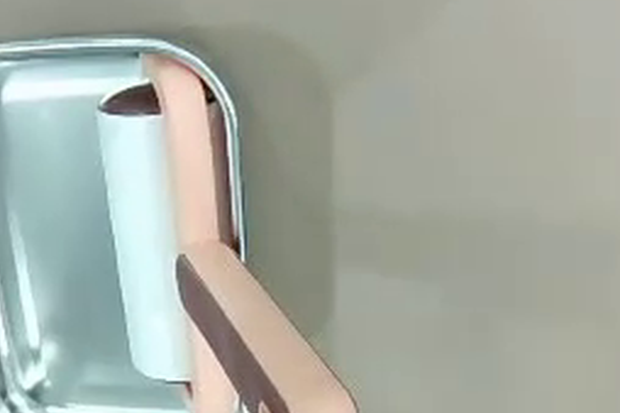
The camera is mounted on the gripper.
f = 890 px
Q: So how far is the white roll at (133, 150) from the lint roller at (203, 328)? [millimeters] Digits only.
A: 66
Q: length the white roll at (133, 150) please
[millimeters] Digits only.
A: 104
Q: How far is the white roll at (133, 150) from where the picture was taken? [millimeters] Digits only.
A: 285
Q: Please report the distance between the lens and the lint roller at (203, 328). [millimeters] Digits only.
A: 259
